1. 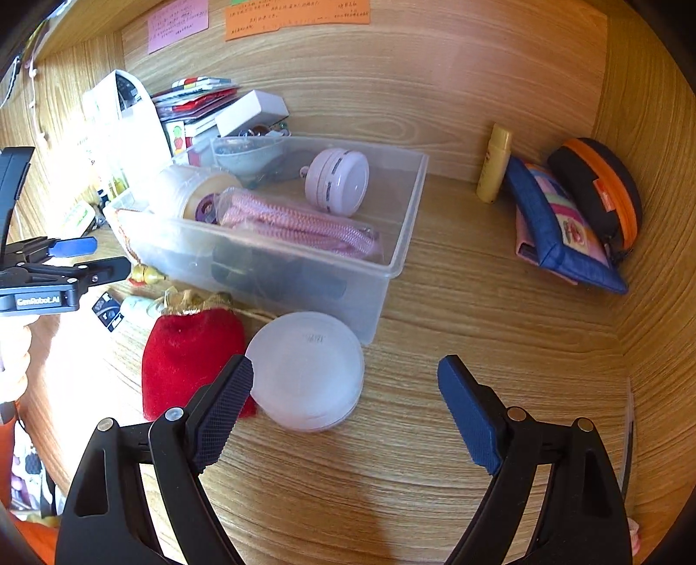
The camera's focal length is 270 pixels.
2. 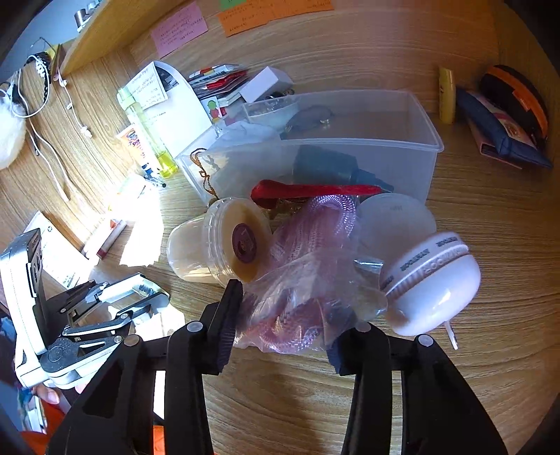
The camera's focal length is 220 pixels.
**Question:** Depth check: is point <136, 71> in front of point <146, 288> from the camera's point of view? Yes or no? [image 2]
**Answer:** no

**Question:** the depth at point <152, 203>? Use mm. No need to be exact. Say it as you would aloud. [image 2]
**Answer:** three hundred twenty-five millimetres

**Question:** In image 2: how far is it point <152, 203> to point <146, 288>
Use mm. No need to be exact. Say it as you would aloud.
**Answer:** one hundred ninety-seven millimetres

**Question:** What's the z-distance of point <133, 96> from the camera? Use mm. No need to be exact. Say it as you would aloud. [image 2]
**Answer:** two hundred ninety-one millimetres

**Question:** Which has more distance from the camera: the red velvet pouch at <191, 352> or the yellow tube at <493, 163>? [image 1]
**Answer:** the yellow tube

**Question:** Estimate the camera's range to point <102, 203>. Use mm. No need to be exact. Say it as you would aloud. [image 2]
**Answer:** three hundred sixty-seven millimetres

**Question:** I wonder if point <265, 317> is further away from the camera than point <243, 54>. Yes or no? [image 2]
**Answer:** no

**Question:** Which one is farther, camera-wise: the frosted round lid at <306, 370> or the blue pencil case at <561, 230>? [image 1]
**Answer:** the blue pencil case

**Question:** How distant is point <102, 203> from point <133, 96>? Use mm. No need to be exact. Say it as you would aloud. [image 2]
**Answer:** two hundred forty-five millimetres

